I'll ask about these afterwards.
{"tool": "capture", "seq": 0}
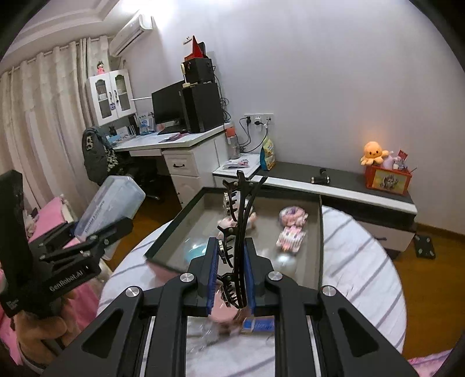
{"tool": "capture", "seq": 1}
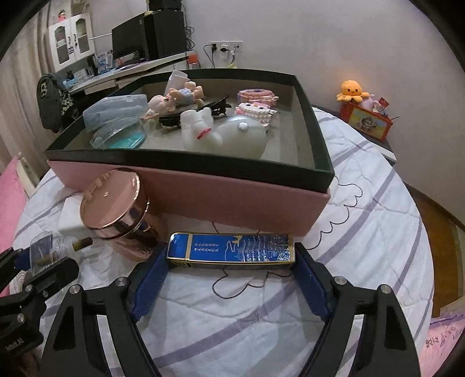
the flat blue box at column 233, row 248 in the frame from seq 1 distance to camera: 4 in
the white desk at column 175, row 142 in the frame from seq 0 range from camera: 45 in
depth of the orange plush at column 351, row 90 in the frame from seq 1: 28 in
